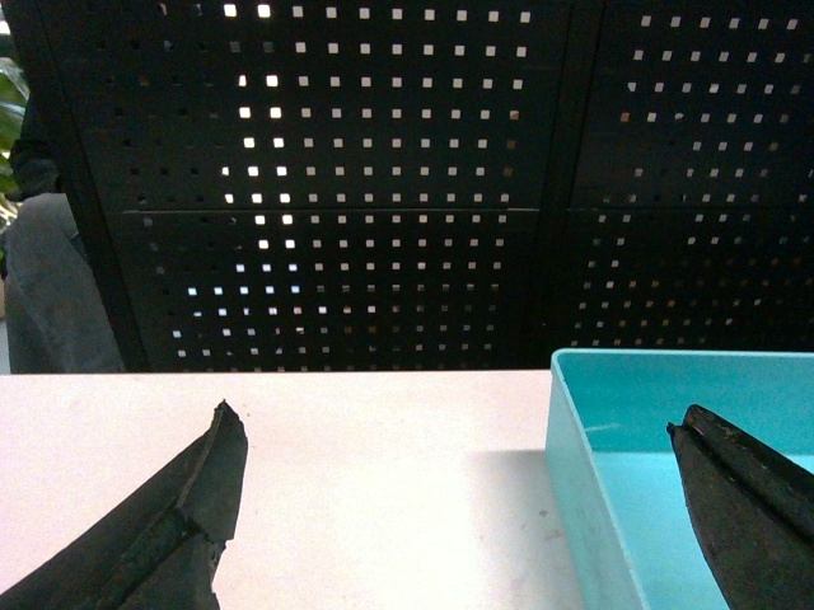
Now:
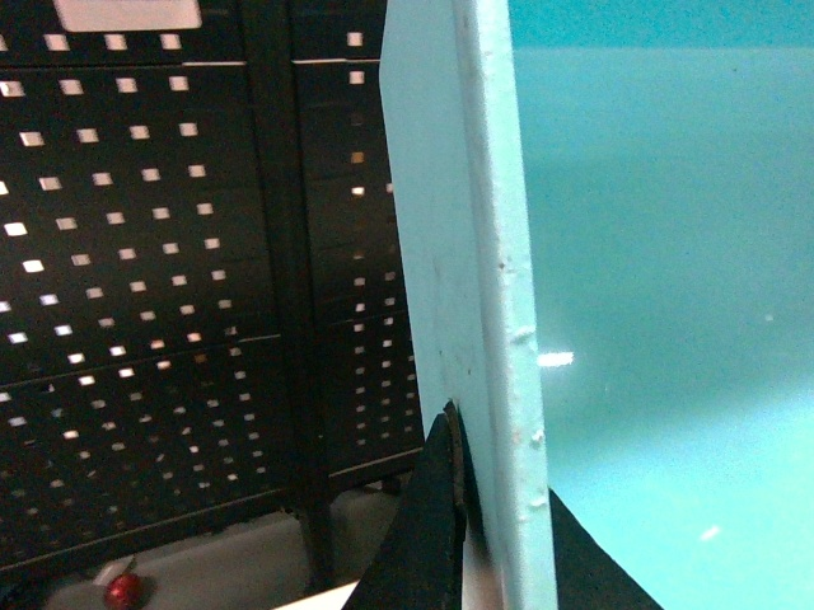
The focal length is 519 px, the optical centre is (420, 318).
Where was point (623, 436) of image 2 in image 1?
out of view
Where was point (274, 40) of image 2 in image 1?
out of view
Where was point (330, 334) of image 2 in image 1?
[577, 219]
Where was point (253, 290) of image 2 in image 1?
[529, 164]
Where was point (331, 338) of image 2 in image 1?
[577, 223]
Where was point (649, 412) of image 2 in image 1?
out of view
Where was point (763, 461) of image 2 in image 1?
out of view
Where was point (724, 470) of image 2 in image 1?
out of view
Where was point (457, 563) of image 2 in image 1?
on the gripper
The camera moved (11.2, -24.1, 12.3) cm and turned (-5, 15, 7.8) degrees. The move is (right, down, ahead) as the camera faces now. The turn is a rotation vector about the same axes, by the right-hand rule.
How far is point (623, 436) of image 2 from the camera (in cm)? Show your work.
Same point in image 1: out of view, so can't triangulate
Depth ≈ 16.7 cm
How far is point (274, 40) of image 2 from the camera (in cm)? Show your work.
Same point in image 1: out of view, so can't triangulate
Depth ≈ 39.1 cm
